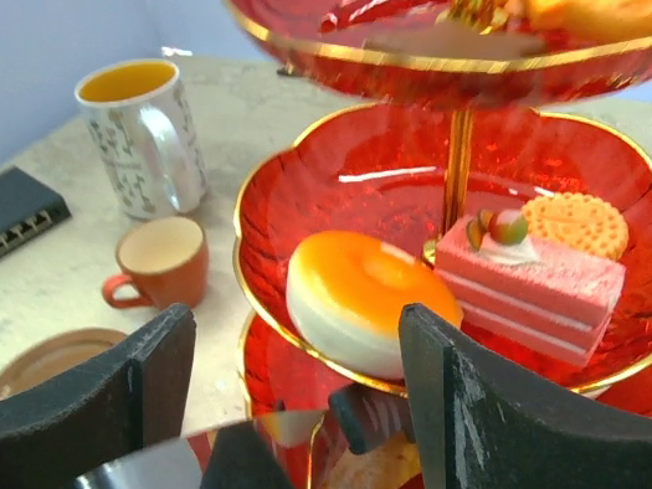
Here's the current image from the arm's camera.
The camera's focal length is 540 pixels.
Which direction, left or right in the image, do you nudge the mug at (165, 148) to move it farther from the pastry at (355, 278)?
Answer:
left
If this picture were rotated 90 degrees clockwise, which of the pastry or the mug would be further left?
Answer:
the pastry
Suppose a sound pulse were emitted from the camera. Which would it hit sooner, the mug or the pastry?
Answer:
the pastry
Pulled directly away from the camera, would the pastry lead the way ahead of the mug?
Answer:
no
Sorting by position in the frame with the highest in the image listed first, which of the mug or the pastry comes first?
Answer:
the mug
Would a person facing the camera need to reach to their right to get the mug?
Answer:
yes
